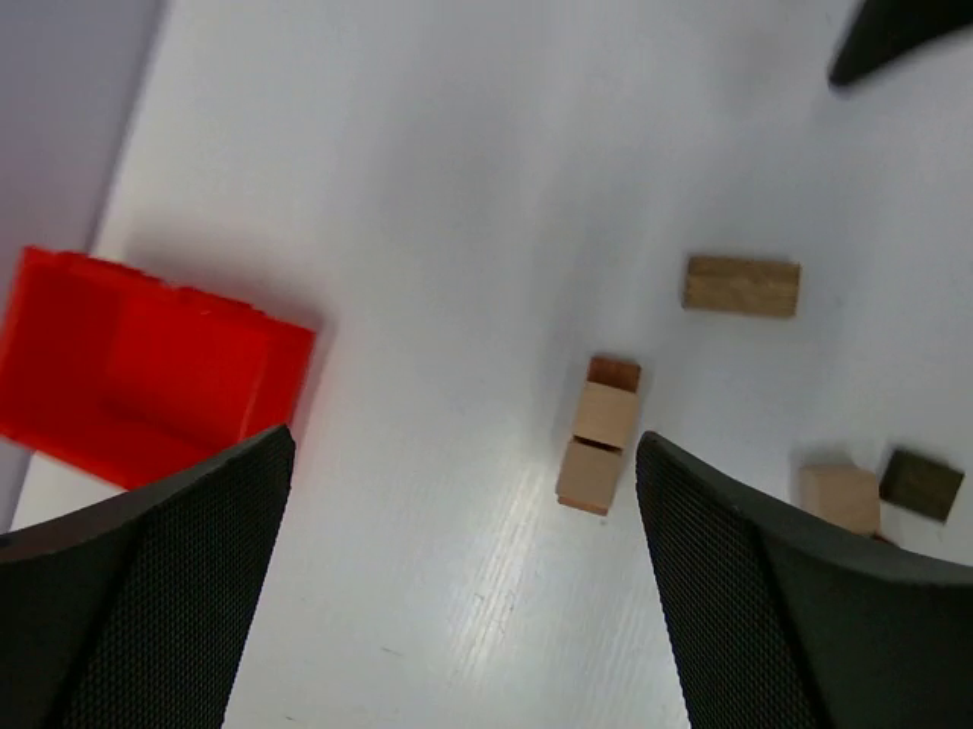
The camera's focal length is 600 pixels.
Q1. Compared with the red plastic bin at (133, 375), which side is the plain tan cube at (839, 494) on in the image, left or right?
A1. right

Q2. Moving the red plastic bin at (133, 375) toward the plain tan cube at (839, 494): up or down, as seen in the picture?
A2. down

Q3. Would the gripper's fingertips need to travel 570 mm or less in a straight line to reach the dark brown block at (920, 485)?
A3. yes

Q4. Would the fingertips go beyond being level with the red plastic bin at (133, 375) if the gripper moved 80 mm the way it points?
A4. no

